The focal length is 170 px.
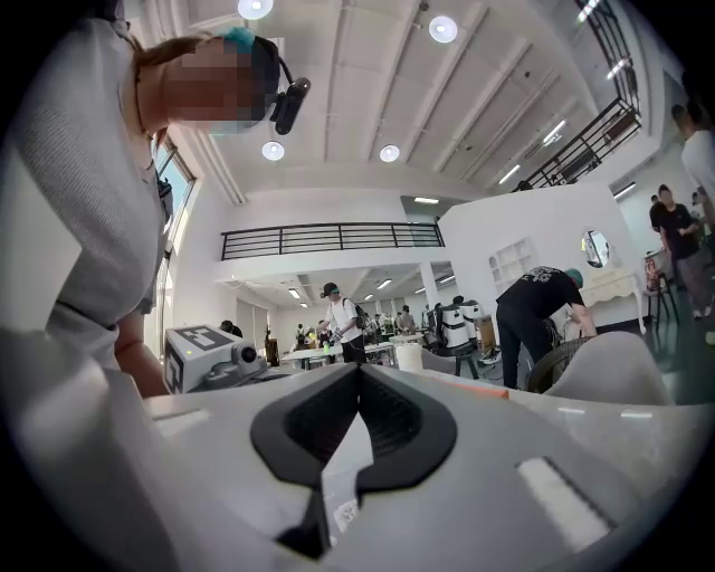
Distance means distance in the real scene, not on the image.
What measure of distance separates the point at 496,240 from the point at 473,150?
14.051ft

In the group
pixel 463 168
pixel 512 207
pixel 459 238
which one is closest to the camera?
pixel 512 207

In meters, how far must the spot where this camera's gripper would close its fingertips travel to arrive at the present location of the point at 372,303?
7.47

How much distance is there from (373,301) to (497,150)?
7888mm

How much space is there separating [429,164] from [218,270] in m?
7.39

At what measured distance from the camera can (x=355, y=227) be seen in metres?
4.33

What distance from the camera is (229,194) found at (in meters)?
3.52

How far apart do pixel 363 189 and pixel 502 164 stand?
584.9 centimetres

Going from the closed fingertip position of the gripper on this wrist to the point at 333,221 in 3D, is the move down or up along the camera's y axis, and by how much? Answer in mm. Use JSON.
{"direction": "up", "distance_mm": 1581}

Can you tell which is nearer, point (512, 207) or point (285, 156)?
point (512, 207)

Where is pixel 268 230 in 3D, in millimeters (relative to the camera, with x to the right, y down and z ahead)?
(-2342, -1243, 3846)

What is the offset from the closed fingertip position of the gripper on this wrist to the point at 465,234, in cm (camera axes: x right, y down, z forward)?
(251.3, -116.6, 353.1)

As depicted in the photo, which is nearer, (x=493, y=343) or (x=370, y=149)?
(x=493, y=343)

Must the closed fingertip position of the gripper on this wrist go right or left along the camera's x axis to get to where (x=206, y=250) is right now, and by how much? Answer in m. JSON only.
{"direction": "left", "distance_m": 3.354}

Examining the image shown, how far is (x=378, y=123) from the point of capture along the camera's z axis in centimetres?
363.9

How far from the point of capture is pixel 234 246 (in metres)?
3.58

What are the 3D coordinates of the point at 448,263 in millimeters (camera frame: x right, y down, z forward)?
(2492, -486, 4518)

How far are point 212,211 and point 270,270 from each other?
6.829 feet

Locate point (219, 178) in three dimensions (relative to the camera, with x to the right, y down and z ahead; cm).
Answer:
(-341.0, -244.6, 295.6)

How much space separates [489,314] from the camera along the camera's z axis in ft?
9.91

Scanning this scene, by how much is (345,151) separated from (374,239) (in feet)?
9.91

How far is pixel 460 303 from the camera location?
3.52 meters

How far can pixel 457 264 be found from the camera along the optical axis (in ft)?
13.10

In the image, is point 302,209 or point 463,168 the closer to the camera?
point 302,209

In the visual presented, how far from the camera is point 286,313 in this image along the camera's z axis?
23.064 ft

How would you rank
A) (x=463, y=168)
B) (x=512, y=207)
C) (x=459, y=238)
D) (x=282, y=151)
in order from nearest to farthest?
(x=512, y=207)
(x=282, y=151)
(x=459, y=238)
(x=463, y=168)

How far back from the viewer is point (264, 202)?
404.0cm
